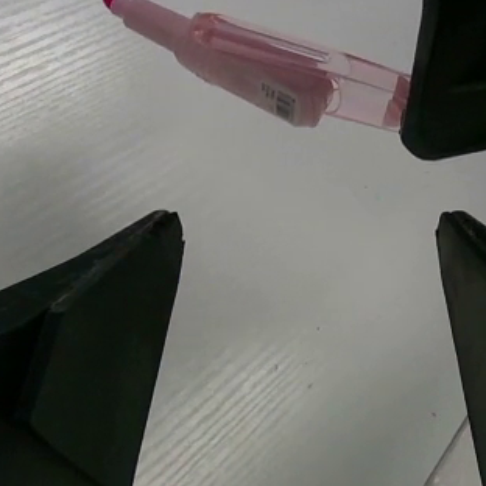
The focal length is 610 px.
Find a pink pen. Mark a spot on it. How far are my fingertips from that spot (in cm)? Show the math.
Where the fingertips would meet: at (307, 221), depth ≈ 14.9 cm
Pink pen: at (298, 80), depth ≈ 17.1 cm
Forward = object depth − fingertip depth = 17.1 − 14.9 = 2.2 cm
Right of the fingertips ≈ -0.3 cm
Down from the fingertips ≈ -3.7 cm
Straight-line distance = √(forward² + right² + down²) = √(2.2² + (-0.3)² + (-3.7)²) = 4.3 cm
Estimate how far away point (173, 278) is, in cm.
14.0
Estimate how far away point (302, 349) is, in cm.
27.0
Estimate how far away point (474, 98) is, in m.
0.153
